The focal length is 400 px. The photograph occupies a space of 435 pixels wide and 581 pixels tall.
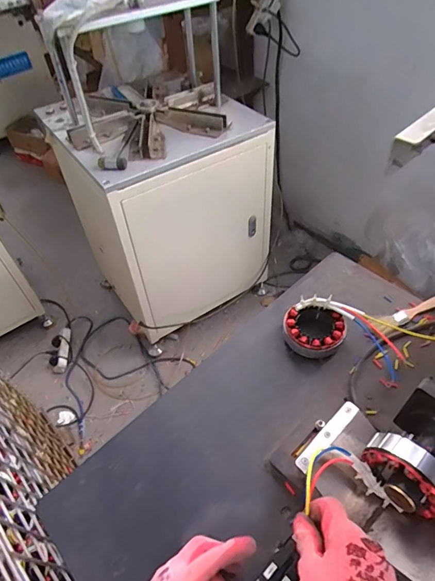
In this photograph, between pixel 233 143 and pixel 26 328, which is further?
pixel 26 328

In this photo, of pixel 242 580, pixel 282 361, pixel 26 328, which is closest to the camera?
pixel 242 580

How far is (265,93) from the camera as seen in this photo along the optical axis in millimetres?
1666

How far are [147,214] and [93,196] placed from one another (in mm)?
326

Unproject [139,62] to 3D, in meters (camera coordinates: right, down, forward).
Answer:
(-0.294, -0.858, 1.492)

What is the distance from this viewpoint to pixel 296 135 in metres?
1.787

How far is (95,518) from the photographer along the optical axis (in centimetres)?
45.9

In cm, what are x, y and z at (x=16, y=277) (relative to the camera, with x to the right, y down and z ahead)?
(-74.1, -4.7, 146.4)

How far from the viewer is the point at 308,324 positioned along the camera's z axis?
2.026 feet

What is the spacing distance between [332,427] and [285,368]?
0.134 m

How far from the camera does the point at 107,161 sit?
3.371 feet

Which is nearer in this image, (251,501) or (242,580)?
(242,580)

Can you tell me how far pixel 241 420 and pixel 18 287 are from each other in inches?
49.58

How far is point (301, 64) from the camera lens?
1587 millimetres

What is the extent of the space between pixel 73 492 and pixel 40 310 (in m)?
1.249

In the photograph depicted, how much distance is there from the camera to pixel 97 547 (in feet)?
1.450

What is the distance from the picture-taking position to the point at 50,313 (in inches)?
66.59

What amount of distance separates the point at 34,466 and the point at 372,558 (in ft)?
2.503

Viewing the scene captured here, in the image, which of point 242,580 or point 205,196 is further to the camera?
point 205,196

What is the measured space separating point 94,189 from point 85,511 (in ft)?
3.381

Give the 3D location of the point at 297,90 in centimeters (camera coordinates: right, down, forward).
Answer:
(33.6, -83.6, 166.0)

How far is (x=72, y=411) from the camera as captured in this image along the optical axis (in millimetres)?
1418

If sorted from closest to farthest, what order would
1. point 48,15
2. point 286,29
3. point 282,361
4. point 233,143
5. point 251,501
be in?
point 251,501, point 282,361, point 48,15, point 233,143, point 286,29
